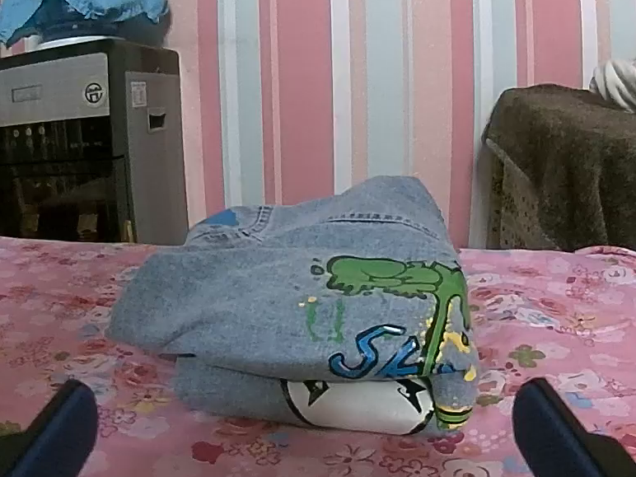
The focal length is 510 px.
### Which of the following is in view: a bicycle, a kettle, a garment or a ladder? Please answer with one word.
Garment

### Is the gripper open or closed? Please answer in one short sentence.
The gripper is open.

### how wide would u say the folded grey-blue denim garment seen at column 302, row 309 is
(in centimetres) Leave out the unit.
21.1

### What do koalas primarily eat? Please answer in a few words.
Eucalyptus leaves

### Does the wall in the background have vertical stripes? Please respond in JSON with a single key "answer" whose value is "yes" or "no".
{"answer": "yes"}

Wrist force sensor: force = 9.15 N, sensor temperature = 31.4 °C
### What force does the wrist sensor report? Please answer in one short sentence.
The wrist sensor reports a force of 9.15 N.

